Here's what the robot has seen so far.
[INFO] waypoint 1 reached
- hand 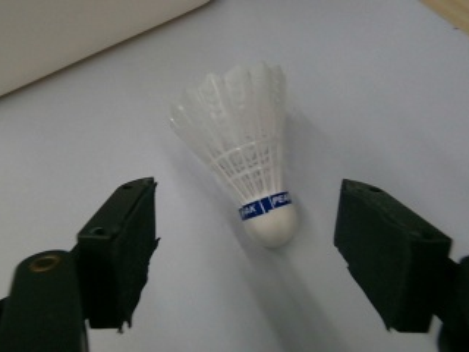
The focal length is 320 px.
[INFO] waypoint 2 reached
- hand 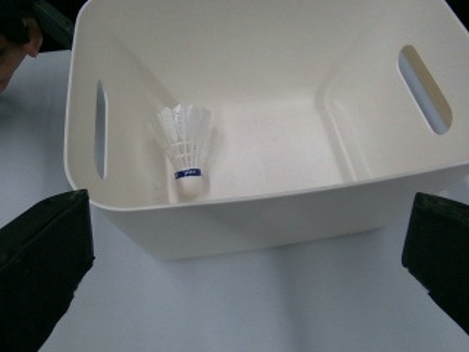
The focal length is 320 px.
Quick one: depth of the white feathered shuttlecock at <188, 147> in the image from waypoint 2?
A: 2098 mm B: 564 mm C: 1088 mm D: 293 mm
D
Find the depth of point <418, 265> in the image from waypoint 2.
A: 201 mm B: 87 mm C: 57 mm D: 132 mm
B
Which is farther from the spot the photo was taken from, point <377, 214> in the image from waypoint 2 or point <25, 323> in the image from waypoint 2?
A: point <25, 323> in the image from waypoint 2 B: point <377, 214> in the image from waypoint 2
B
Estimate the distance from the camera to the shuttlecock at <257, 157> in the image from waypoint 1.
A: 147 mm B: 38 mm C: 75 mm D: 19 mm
A
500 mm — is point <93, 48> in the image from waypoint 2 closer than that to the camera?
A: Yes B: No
A
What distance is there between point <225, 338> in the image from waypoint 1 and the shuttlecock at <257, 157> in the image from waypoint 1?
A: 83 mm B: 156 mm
A
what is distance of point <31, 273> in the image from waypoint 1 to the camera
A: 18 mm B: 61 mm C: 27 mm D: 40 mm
B
